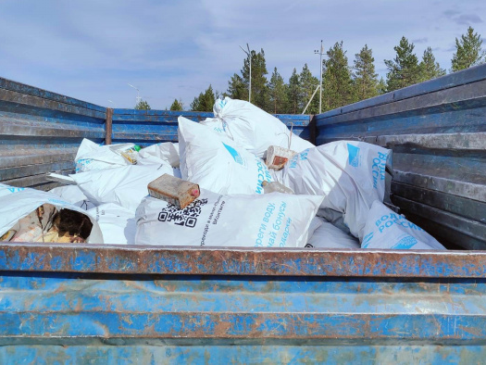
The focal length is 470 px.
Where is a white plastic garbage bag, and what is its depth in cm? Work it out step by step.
Location: (229, 220)
Endpoints: (136, 224), (314, 215)
Apparent span = sqrt((314 - 136)^2 + (224 - 215)^2) = 178 px
Physical span: about 81.4 cm
Depth = focal length * physical span / apparent span = 470 * 81.4 / 178 = 214.9 cm
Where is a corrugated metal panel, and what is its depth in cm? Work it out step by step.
Location: (168, 125)
Endpoints: (114, 125), (308, 123)
Apparent span = sqrt((308 - 114)^2 + (125 - 123)^2) = 194 px
Physical span: about 189.1 cm
Depth = focal length * physical span / apparent span = 470 * 189.1 / 194 = 458.1 cm
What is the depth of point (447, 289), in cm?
172.1
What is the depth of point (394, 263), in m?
1.696
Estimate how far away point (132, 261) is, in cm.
167.8
